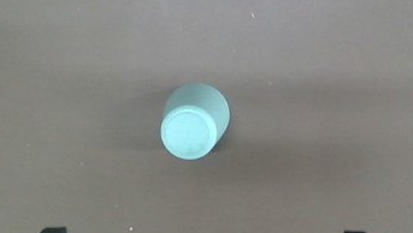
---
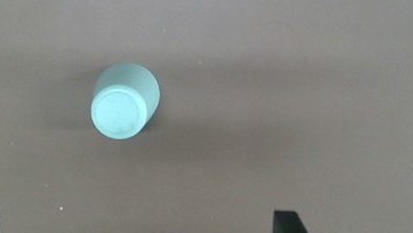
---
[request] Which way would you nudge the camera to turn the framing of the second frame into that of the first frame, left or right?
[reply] left
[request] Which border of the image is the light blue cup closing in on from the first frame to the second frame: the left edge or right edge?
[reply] left edge
